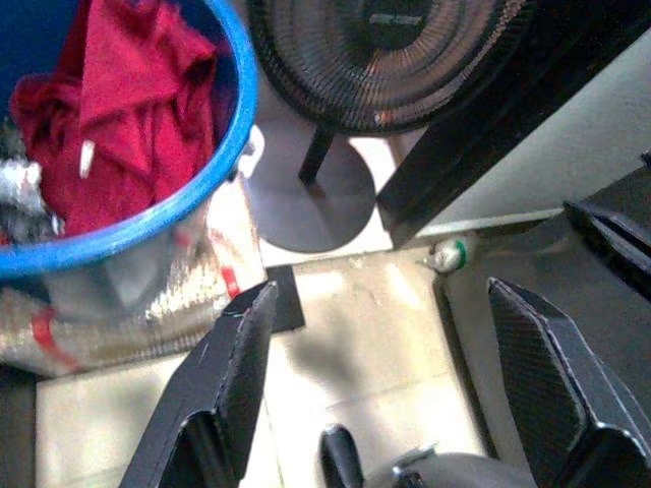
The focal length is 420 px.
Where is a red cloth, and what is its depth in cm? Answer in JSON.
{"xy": [129, 85], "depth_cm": 34.6}
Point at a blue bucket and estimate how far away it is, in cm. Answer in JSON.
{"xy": [84, 261], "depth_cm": 24.4}
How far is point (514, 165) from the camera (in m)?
0.667
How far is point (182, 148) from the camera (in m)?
0.378
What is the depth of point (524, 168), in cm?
68.3
